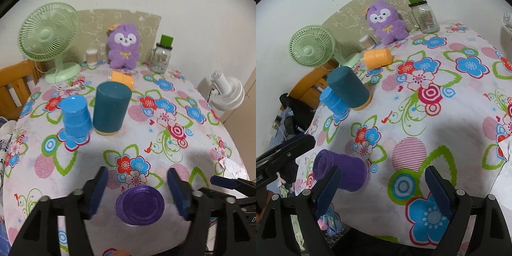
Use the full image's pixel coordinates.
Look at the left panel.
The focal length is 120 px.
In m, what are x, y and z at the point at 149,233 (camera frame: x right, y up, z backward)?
(0.034, -0.184, -0.150)

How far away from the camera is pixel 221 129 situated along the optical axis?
339 mm

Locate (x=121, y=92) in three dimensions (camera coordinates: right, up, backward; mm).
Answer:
(-12, 60, -201)

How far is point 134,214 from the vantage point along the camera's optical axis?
0.371 ft

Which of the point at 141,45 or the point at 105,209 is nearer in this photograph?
the point at 105,209

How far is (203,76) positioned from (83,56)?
805mm

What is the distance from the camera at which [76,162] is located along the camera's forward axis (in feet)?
0.735

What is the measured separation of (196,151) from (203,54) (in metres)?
0.696

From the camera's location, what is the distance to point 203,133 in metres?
0.309

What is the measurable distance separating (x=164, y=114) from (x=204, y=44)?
2.066 feet

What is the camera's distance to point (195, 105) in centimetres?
39.2

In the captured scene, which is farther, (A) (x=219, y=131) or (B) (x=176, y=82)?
(B) (x=176, y=82)

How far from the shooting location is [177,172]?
0.755ft

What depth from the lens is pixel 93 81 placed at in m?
0.412

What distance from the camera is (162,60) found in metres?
0.448

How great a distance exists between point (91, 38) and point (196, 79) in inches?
28.66

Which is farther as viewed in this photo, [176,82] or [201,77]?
[201,77]
